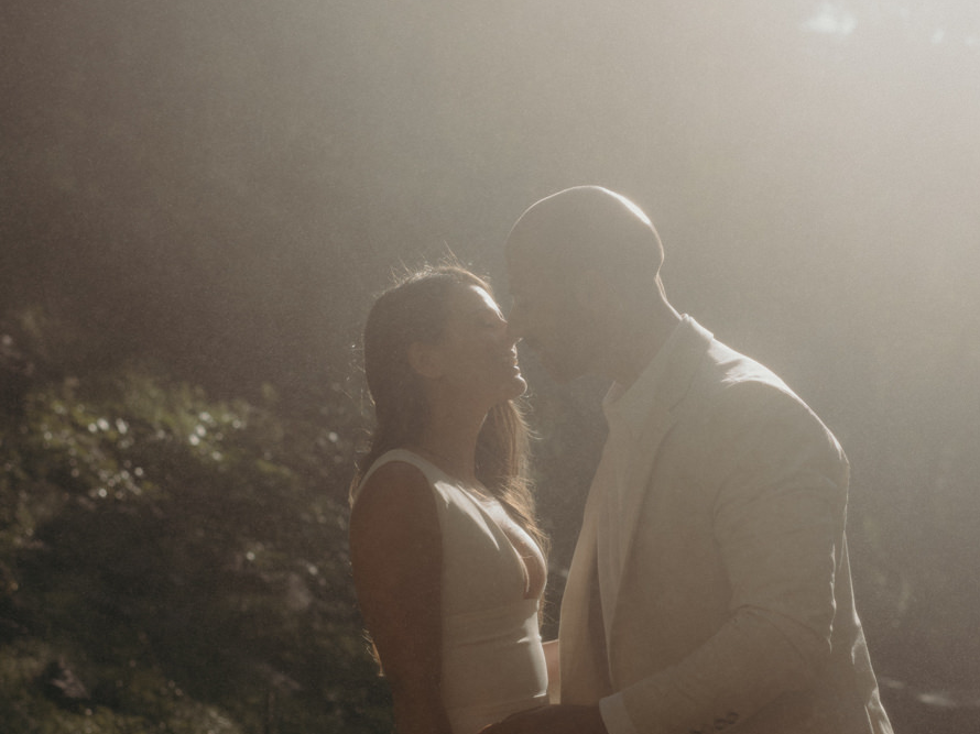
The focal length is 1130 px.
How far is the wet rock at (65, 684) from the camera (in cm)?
614.8
